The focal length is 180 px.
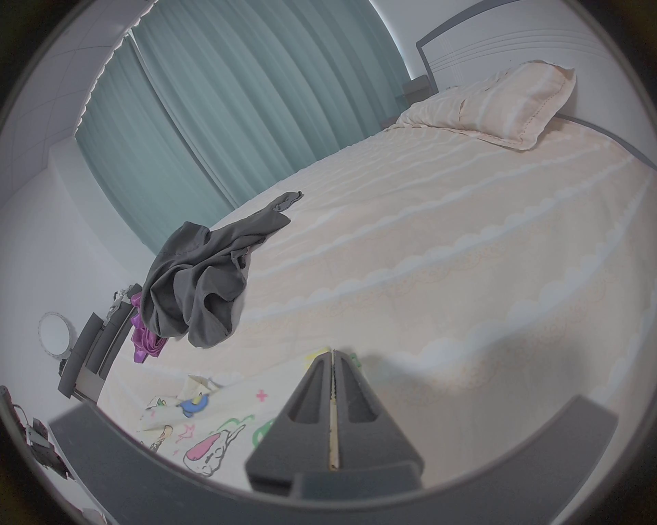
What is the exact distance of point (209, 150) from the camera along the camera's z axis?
1.13m

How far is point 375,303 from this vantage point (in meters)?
0.13

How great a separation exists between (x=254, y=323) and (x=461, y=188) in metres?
0.29

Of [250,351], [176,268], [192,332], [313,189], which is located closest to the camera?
[250,351]

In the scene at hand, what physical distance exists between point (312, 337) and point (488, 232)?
178mm

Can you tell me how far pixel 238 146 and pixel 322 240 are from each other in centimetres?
144.4

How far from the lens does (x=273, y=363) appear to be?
13.6 centimetres

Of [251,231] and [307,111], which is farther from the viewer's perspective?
[307,111]

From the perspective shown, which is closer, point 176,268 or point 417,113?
point 176,268

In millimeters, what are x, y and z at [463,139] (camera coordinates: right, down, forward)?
(295, -269, 278)

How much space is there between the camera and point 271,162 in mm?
1249

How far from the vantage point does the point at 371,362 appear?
0.10 metres

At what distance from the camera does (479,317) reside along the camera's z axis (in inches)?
3.44

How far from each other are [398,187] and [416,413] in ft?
0.90

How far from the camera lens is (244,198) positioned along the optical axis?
4.698 feet

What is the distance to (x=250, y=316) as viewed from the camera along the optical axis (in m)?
0.20

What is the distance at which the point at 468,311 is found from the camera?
9.4 cm

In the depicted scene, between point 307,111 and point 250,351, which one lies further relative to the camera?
point 307,111

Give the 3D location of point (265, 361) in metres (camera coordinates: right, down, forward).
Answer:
(-0.056, 0.088, 0.141)

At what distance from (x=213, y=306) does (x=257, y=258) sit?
0.437 feet

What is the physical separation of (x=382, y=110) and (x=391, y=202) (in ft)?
4.56

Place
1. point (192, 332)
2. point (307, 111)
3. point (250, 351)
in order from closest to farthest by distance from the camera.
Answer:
point (250, 351) → point (192, 332) → point (307, 111)

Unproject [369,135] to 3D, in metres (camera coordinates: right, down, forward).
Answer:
(0.318, -0.975, 1.162)
